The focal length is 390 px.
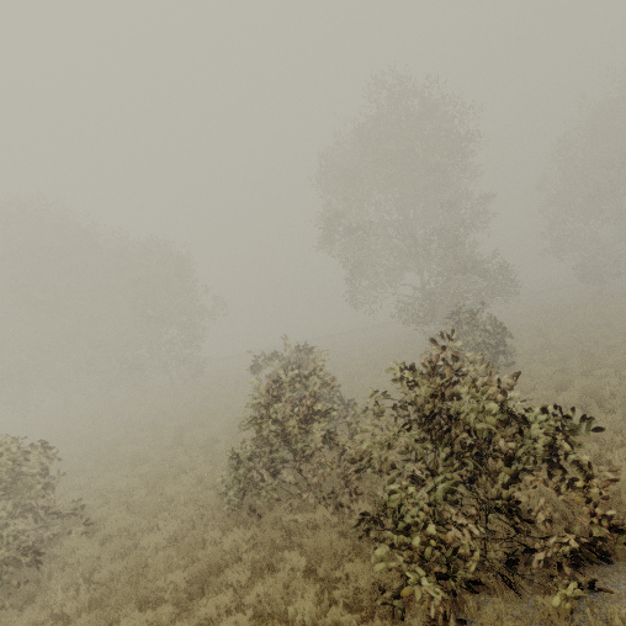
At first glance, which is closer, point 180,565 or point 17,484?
point 180,565

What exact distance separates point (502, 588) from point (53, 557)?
33.2 ft

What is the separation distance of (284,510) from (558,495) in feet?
18.4

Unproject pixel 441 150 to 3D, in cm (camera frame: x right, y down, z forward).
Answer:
(776, -967, 2359)

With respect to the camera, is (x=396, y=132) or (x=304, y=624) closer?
(x=304, y=624)

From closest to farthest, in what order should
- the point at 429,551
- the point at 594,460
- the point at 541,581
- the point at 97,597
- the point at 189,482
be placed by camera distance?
the point at 429,551 < the point at 541,581 < the point at 97,597 < the point at 594,460 < the point at 189,482

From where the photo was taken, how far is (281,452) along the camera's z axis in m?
8.30

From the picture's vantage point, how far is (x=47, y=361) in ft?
105

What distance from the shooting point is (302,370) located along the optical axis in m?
14.3

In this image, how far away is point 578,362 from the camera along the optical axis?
14761 millimetres

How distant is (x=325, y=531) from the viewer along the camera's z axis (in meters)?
7.78

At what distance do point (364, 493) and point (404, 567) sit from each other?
4133mm

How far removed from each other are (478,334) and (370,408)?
398 inches

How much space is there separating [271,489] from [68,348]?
27475 mm

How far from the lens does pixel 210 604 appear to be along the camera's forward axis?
239 inches

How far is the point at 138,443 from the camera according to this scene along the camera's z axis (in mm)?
17415

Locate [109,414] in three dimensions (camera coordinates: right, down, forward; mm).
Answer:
(-12843, 6481, 25316)

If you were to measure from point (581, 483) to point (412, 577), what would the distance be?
106 inches

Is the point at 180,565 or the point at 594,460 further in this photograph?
the point at 594,460

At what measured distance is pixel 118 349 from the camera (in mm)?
31227

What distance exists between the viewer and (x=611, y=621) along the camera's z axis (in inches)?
184

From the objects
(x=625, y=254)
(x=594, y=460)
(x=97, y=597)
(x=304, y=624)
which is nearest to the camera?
(x=304, y=624)
